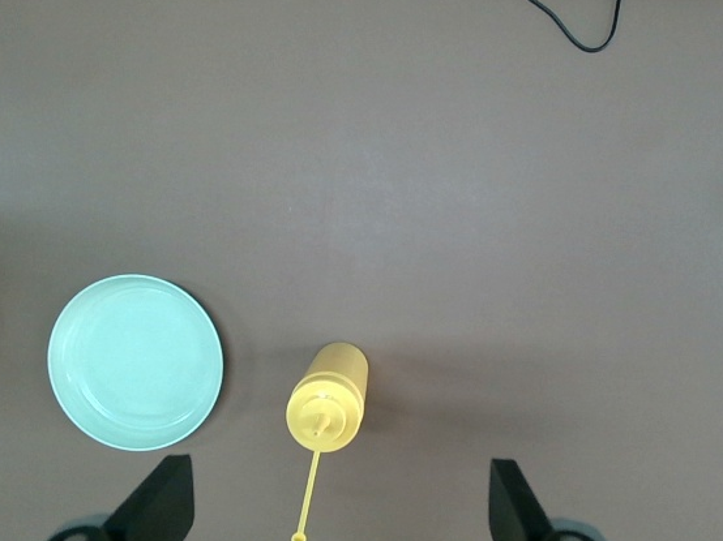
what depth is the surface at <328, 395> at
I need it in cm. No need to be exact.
40cm

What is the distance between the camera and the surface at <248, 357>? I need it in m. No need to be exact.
0.58m

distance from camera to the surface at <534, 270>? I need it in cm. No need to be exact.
55cm

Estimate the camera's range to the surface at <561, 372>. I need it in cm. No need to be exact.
55cm

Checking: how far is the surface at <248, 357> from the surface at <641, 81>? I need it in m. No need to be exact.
0.53m

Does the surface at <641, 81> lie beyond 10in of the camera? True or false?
True

